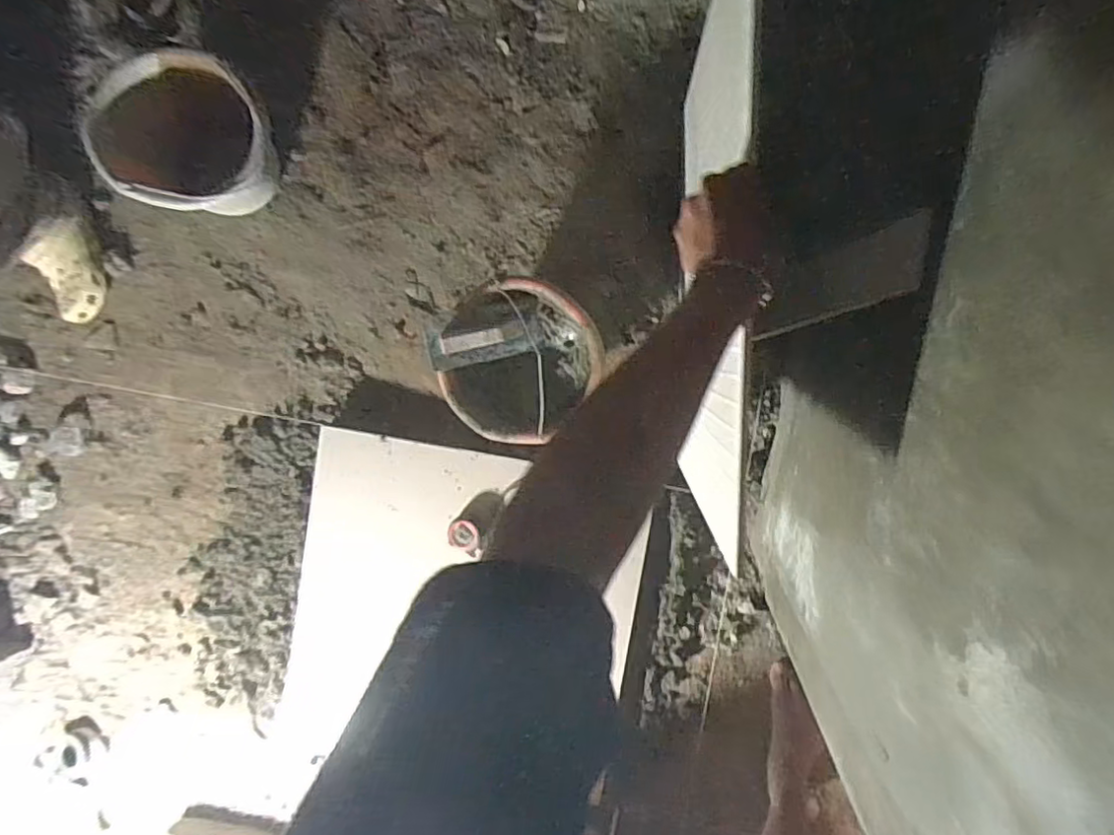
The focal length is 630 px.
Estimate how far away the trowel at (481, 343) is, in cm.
97.5
